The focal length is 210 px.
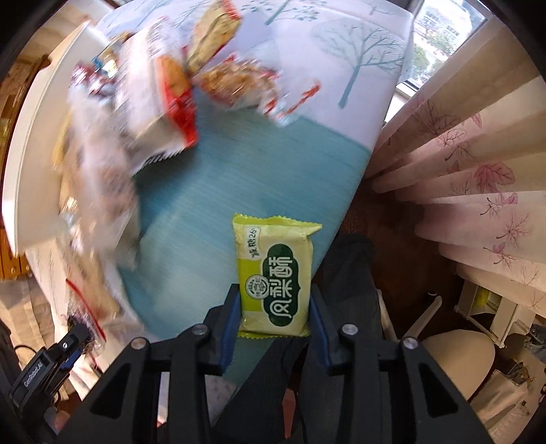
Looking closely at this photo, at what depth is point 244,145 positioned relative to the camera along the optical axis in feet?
0.443

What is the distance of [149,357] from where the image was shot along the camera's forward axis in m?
0.058

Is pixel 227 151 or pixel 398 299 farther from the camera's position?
pixel 398 299

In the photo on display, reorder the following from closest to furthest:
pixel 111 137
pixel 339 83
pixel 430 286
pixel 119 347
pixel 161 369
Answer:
pixel 161 369 < pixel 111 137 < pixel 339 83 < pixel 119 347 < pixel 430 286

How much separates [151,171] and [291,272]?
139mm

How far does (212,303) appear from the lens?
0.153m

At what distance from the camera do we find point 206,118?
0.447 feet

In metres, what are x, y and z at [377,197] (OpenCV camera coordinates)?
(0.422, -0.153, 0.764)

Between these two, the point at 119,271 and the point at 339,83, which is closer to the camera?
the point at 339,83

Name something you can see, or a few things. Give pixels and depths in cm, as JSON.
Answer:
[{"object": "yellow-green pineapple-cake wrapper", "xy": [275, 277], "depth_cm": 10.4}]

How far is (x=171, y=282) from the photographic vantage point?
15.6 cm

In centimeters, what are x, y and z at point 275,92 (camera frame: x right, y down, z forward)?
(0.1, -8.4, 10.3)

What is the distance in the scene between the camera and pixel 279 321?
0.104 m

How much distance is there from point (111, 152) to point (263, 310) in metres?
0.124

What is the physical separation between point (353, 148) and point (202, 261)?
5.30 inches

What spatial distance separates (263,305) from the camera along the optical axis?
0.105 metres

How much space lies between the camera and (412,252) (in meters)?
0.763

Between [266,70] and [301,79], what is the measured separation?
3.3cm
